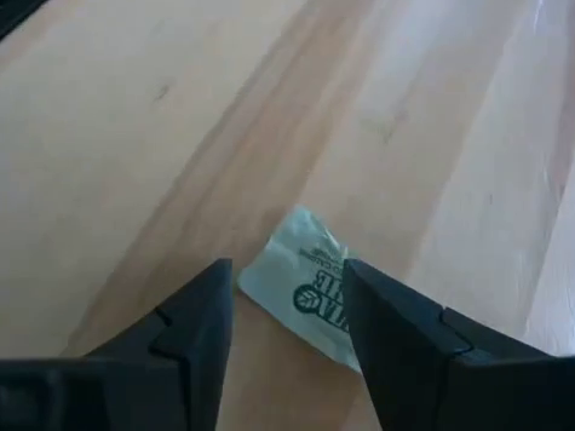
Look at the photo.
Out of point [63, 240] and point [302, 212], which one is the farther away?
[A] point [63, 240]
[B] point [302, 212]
B
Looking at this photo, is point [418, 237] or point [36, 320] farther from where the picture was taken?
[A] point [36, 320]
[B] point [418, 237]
B
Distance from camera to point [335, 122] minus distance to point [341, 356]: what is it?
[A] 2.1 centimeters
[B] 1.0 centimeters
A
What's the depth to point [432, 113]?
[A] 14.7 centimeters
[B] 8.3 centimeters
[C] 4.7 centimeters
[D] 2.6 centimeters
A
